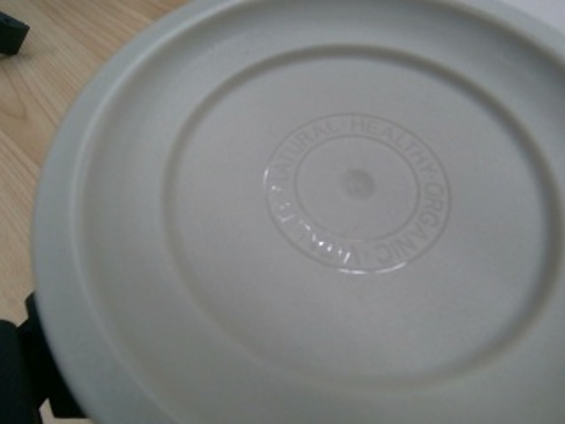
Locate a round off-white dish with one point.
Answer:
(359, 212)

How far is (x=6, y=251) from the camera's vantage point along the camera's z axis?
170mm

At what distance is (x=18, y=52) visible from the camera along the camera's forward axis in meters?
0.24

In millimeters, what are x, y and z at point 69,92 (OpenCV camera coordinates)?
(-124, -69, 225)

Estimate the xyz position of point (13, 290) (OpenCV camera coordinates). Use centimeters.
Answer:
(-11.2, 3.3, 16.1)

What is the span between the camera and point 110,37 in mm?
253

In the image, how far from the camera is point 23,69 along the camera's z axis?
0.770ft

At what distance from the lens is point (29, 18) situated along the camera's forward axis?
0.26 meters

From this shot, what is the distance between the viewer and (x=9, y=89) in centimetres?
22.5

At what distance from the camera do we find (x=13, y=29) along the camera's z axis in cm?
22.3

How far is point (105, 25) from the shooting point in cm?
26.0
